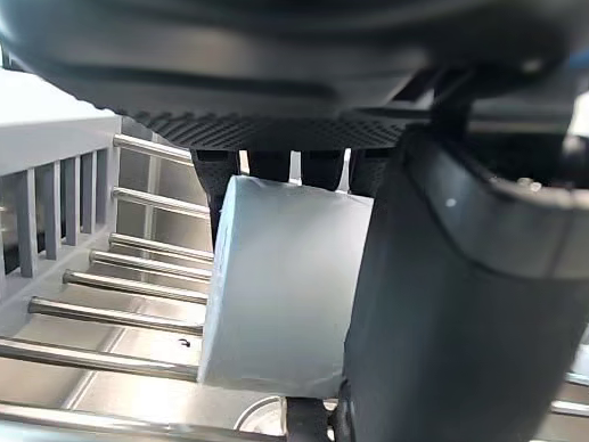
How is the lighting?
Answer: It is bright, with strong highlights and some washed-out areas.
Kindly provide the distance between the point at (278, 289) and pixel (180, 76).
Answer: 5.0 cm.
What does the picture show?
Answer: A black robotic hand or gripper holds a pale, rounded object above a rack of shiny metal bars with a slotted light-coloured side, over a metallic surface.
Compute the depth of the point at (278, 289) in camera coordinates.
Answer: 8.1 cm.
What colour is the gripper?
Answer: The gripper is mostly black.
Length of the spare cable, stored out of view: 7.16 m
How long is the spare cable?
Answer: The spare cable is 7.16 m long.
